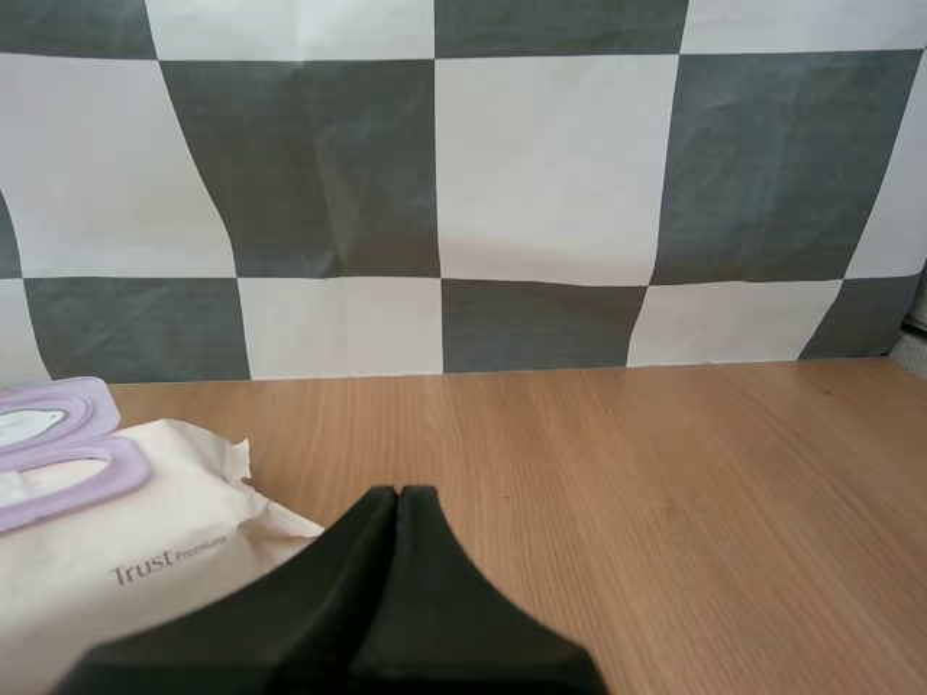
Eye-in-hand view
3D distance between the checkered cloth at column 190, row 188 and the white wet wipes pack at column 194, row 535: 0.252 meters
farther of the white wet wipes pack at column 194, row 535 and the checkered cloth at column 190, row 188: the checkered cloth
